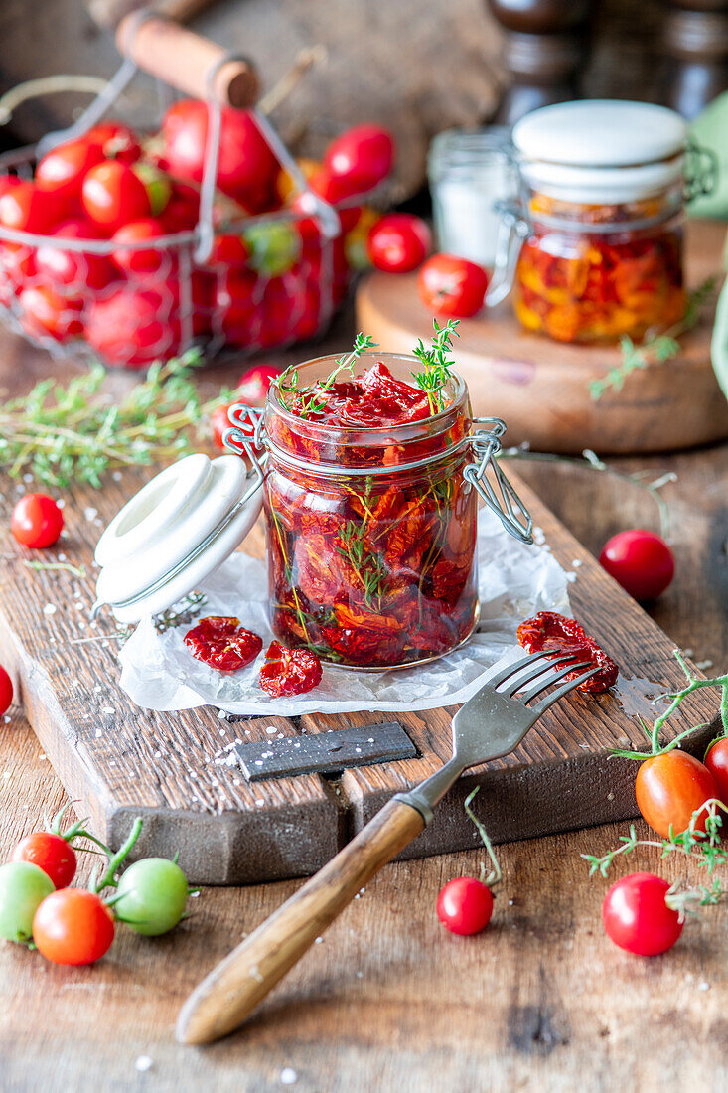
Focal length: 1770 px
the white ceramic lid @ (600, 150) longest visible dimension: 7.6 cm
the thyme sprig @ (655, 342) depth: 83.9 cm
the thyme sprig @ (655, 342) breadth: 2.3 cm
